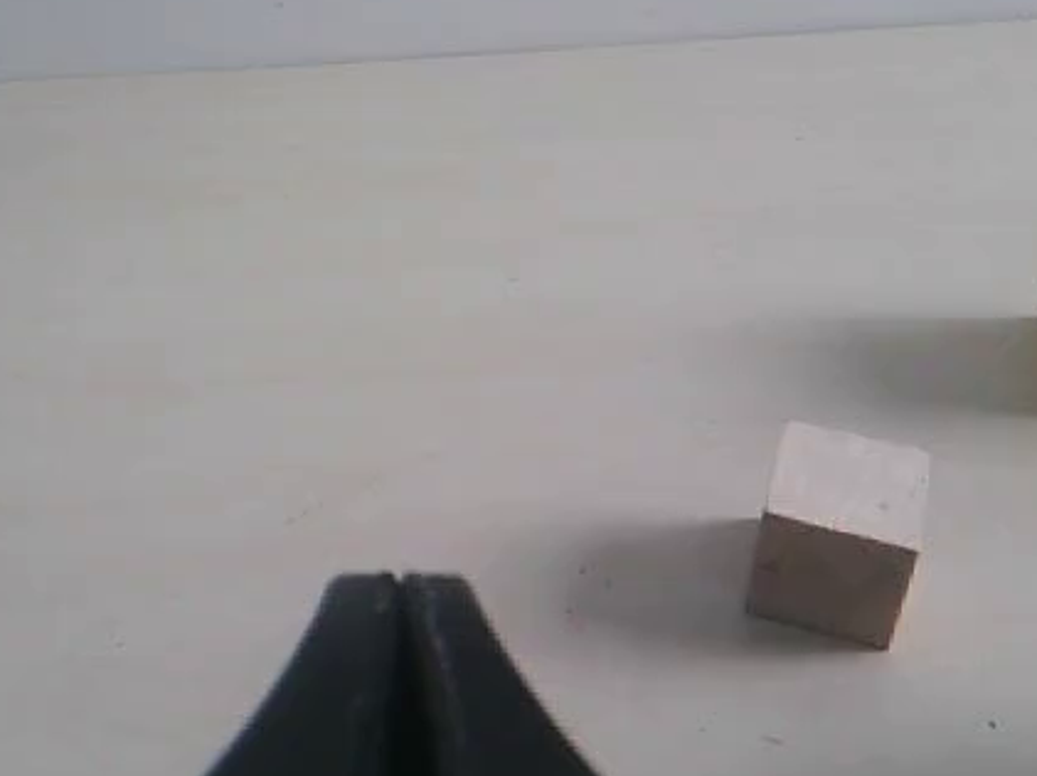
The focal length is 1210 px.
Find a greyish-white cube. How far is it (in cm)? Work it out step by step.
Position in the image: (848, 493)
Edges: (818, 631), (863, 437)
Apparent size = √((863 - 818)² + (631 - 437)²) = 199 px
True size ≈ 5.4 cm
Depth = focal length × true size / apparent size = 1210 × 5.4 / 199 = 32.8 cm
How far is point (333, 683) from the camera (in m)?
0.09
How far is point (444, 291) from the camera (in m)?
0.47
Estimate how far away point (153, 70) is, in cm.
65.9
